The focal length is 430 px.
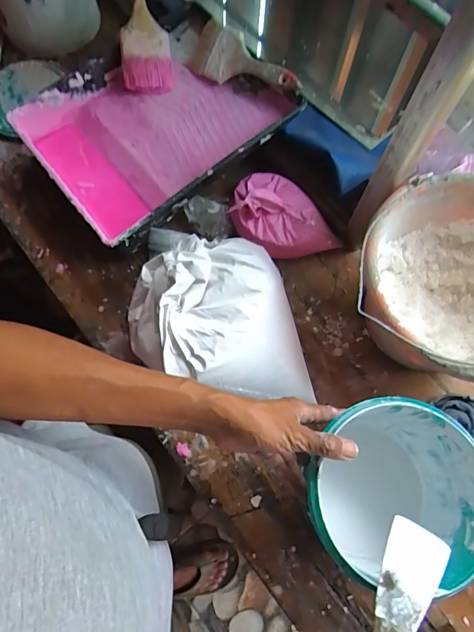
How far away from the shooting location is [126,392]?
1.144 ft

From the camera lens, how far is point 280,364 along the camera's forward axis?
537 millimetres

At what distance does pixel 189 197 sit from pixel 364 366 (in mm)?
346

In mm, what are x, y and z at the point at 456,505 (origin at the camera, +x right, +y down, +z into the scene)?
(225, 194, 437)

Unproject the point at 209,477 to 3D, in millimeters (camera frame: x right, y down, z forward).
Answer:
(-35, 203, 538)

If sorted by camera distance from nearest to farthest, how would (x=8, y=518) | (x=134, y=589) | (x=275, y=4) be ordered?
(x=8, y=518), (x=134, y=589), (x=275, y=4)

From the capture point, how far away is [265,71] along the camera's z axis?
2.110ft

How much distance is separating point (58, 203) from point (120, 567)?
550 mm

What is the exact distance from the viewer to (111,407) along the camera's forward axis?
35.1 centimetres

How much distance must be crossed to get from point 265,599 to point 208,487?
0.81 m

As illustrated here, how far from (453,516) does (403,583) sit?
0.12 meters

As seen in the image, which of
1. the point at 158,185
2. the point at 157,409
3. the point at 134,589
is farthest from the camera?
the point at 158,185

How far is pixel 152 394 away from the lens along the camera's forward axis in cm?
35.5

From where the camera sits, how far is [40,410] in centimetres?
33.5

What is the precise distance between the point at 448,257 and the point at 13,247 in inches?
52.37

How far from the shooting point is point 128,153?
0.66m

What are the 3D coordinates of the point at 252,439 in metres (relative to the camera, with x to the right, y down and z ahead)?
(0.014, 0.107, 0.372)

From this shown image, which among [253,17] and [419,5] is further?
[253,17]

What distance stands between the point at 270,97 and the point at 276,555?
640 mm

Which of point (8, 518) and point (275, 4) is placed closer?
point (8, 518)

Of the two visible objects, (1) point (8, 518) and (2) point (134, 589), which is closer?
(1) point (8, 518)

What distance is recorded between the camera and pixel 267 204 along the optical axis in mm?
624

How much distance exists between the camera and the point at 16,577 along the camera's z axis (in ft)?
0.75
